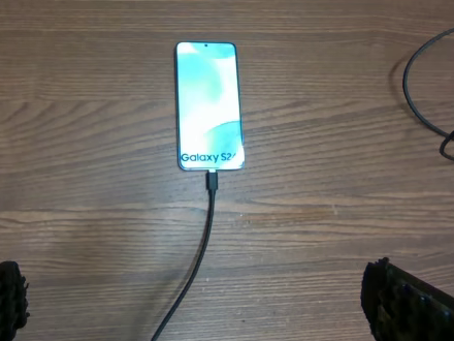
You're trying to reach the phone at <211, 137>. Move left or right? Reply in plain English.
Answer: Horizontally, the phone at <211, 137> is offset from the gripper to the right.
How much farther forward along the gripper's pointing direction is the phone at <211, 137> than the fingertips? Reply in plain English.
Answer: The forward offset of the phone at <211, 137> from the gripper's fingertips along the gripper's axis is 290mm.
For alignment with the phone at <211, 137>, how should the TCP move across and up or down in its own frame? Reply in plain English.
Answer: The sideways and vertical offset from the gripper's axis to the phone at <211, 137> is 27mm to the right and 73mm down.
